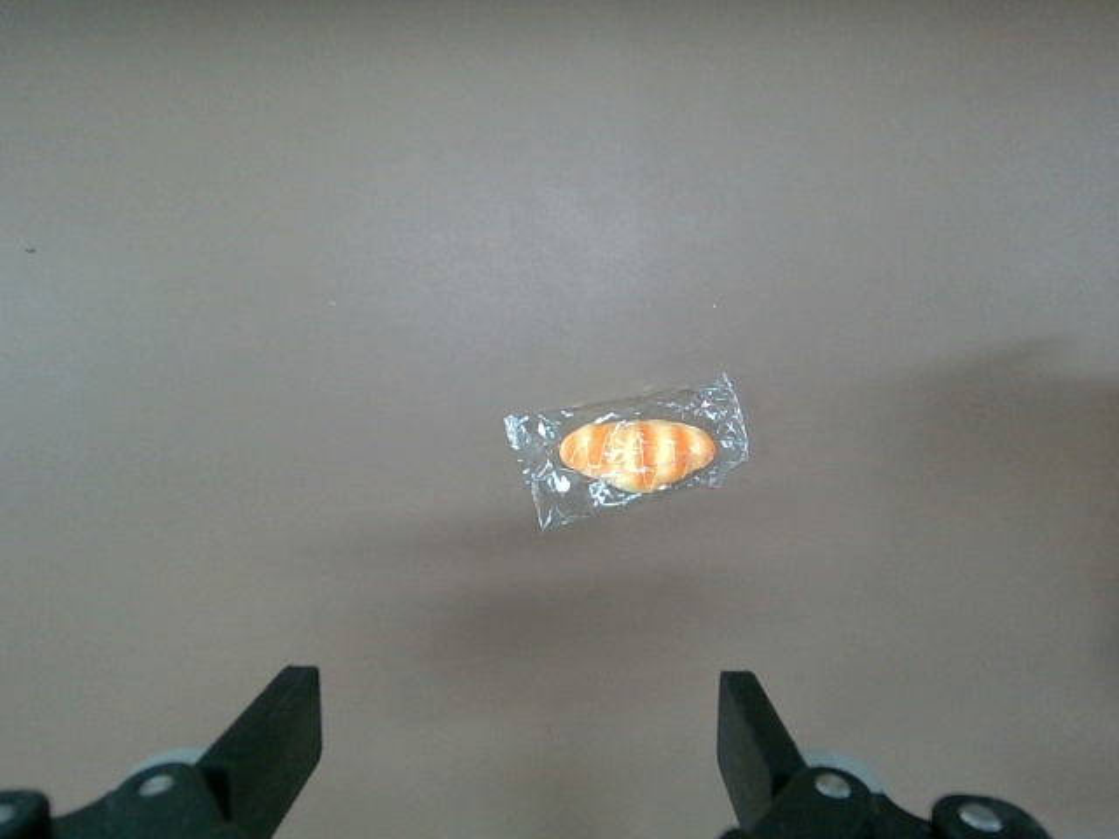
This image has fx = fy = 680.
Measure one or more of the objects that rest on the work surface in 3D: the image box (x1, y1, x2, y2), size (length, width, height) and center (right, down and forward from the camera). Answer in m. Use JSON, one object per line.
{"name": "plastic wrapped bread", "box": [505, 374, 748, 530], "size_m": [0.203, 0.099, 0.020], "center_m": [0.064, 0.028, 0.593]}

